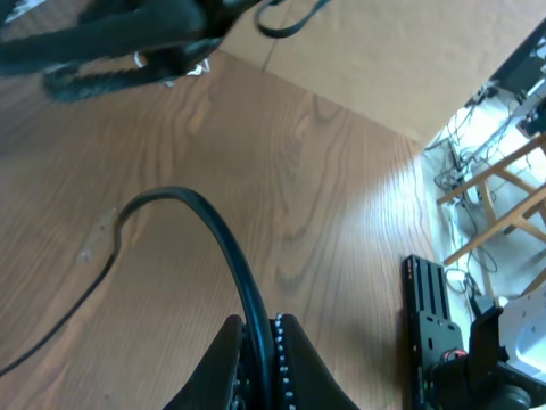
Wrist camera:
viewer distance to the surface at 432,82 (mm): 743
estimated depth of the surface at 364,178 (mm): 695
range to the surface at 246,385 (mm): 76
the surface at 538,326 compared to the surface at 395,289, nearer: surface at 538,326
